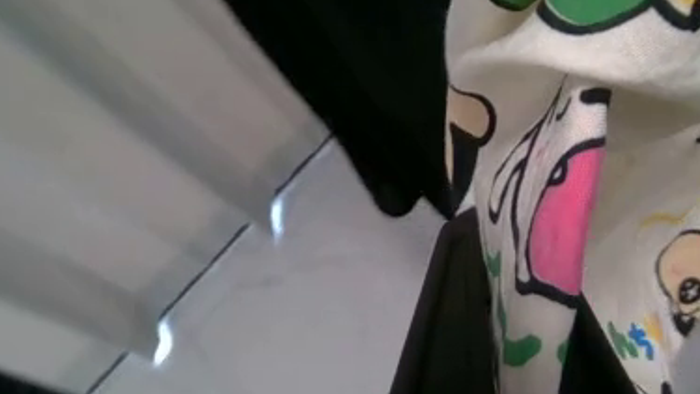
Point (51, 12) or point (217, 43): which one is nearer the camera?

point (51, 12)

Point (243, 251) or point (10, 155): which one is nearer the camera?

point (10, 155)

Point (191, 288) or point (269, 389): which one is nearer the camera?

point (269, 389)

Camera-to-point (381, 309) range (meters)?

1.29 m

